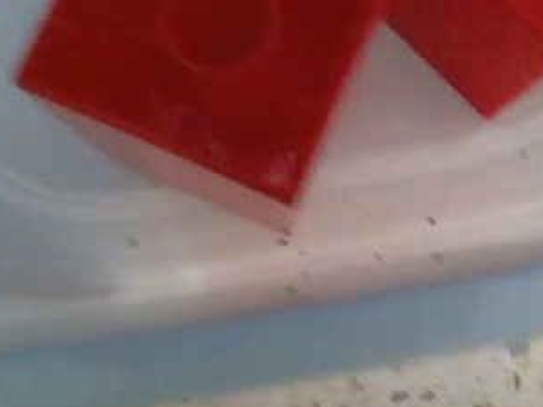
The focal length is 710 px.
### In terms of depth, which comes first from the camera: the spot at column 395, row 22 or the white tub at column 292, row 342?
white tub at column 292, row 342

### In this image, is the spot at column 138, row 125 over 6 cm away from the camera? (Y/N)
Y.

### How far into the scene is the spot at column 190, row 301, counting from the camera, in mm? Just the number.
116

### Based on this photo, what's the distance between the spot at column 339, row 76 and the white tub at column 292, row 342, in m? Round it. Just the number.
0.03

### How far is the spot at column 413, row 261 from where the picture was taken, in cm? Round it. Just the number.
12

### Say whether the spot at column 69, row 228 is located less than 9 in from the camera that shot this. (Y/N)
Y.

